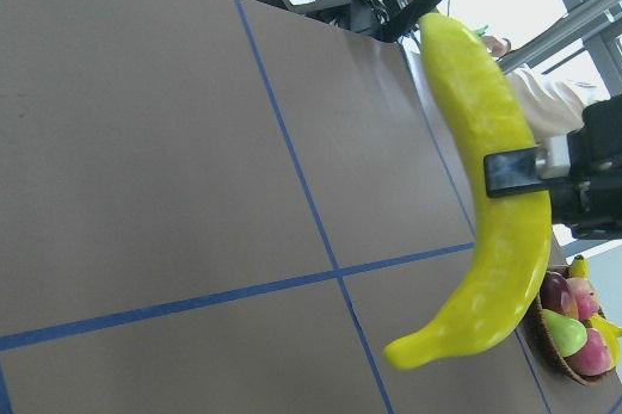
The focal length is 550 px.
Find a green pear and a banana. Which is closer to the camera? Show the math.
Green pear: at (568, 333), depth: about 94.7 cm
Banana: at (484, 113), depth: about 29.0 cm
Comparison: 29.0 < 94.7
Closer: banana
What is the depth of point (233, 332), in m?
0.53
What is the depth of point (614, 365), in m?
1.02
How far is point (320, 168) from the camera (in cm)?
72.2
